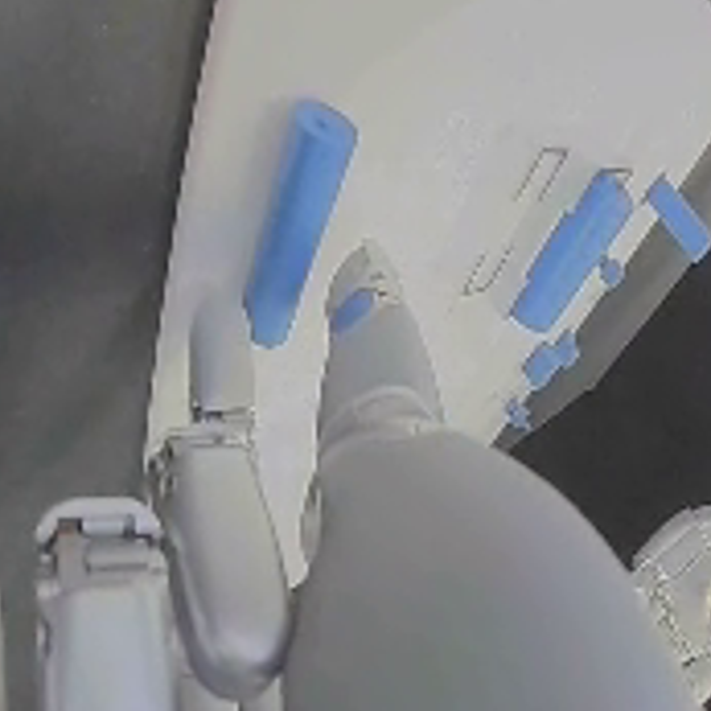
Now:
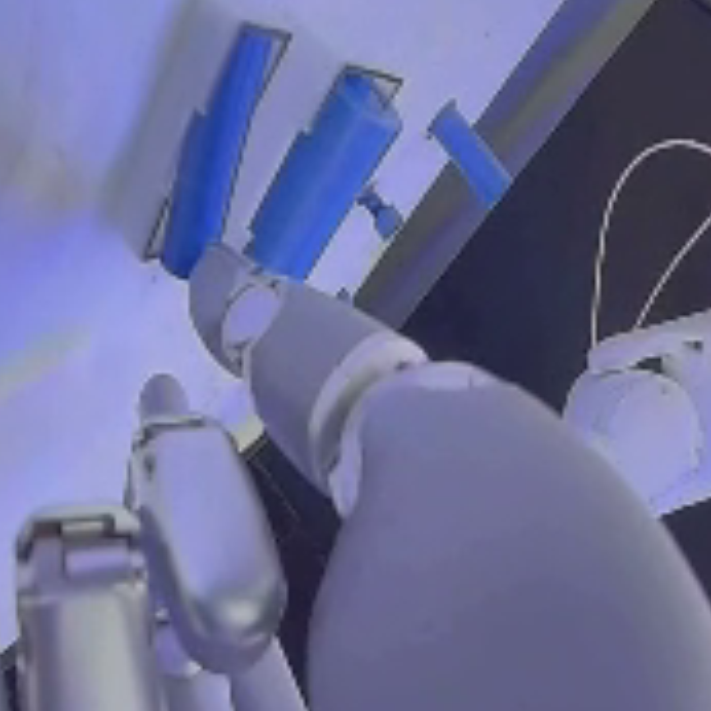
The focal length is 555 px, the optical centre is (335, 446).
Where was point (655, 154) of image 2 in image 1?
out of view
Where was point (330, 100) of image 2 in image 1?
[589, 191]
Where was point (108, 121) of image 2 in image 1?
[447, 202]
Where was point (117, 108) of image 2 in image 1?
[453, 194]
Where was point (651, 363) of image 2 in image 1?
out of view
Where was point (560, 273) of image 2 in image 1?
out of view
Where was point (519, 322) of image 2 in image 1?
out of view
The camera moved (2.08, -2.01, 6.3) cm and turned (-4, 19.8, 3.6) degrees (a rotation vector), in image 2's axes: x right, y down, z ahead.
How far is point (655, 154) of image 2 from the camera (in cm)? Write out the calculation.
Match in image 1: out of view, so can't triangulate
Depth by eye ≈ 59.2 cm
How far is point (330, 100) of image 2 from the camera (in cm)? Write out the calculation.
Match in image 1: (589, 191)
Lens distortion: too large to triangulate
Depth by eye ≈ 12.9 cm
